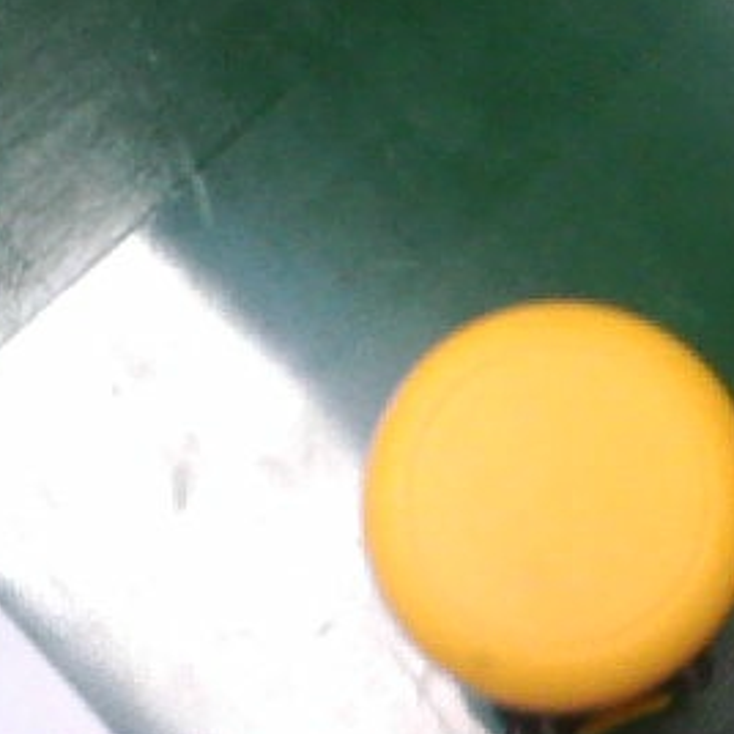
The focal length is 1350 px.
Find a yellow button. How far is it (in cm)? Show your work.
Position in the image: (562, 488)
Edges: (420, 362), (703, 645)
Apparent size = √((703 - 420)² + (645 - 362)²) = 400 px
Actual size ≈ 3.7 cm
Depth = focal length × actual size / apparent size = 1350 × 3.7 / 400 = 12.5 cm
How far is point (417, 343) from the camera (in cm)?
20.9
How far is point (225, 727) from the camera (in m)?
0.20
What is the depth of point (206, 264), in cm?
21.2
